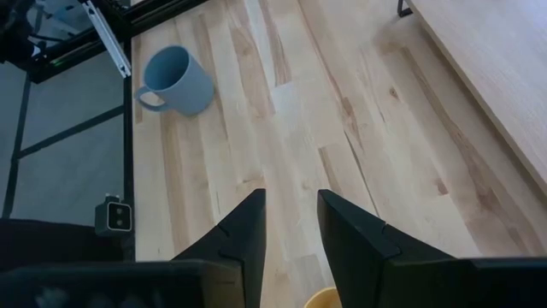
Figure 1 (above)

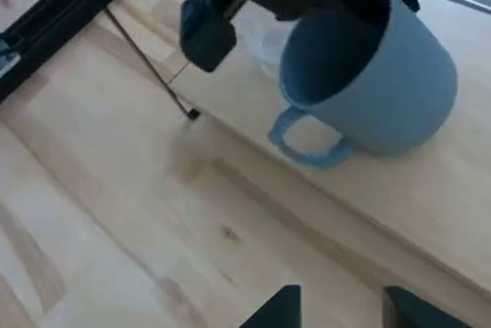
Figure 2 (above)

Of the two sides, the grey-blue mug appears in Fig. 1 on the left.
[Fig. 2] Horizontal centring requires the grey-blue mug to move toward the left.
